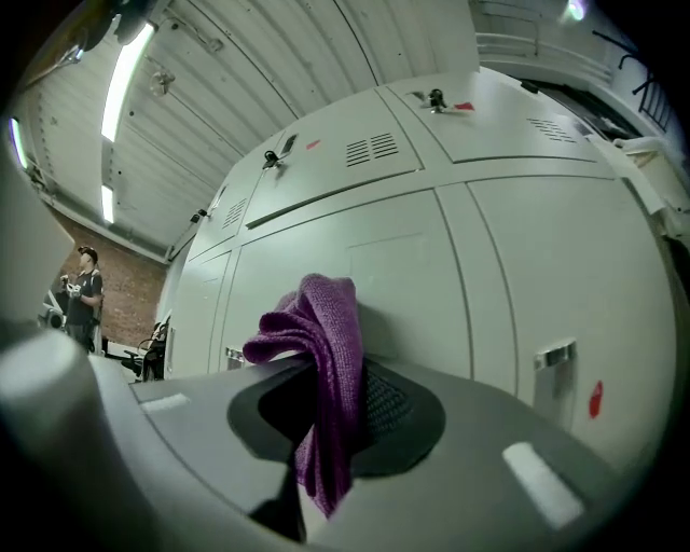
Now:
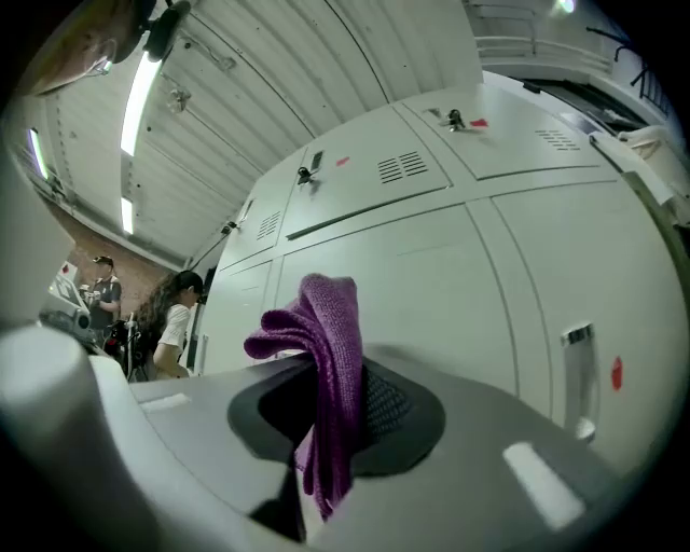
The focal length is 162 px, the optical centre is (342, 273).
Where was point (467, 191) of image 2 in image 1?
[439, 175]
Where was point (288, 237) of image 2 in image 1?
[248, 226]
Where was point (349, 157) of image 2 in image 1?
[320, 140]
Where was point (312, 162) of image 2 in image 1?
[284, 145]
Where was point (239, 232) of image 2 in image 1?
[209, 220]
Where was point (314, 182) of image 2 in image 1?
[281, 167]
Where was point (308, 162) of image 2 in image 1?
[281, 145]
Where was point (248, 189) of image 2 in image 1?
[226, 174]
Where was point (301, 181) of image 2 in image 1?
[266, 165]
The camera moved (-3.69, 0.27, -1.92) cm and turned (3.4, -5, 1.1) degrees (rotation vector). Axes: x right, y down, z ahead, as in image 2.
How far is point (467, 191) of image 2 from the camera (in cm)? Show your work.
Same point in image 1: (439, 175)
Lens distortion: too large to triangulate
Depth by eye ≈ 14.9 cm
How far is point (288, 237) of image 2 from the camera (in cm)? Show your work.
Same point in image 1: (248, 226)
Lens distortion: too large to triangulate
Depth by eye ≈ 27.3 cm
